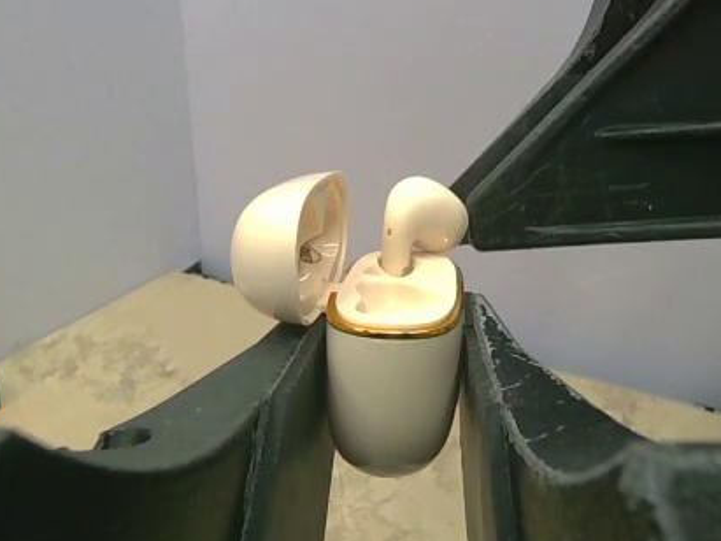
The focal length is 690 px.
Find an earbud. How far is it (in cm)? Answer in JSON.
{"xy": [423, 215], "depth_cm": 14.0}
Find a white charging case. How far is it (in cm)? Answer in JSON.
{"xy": [393, 329], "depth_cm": 10.5}
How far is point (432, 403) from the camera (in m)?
0.108
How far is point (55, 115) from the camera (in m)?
0.697
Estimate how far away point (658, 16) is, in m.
0.149
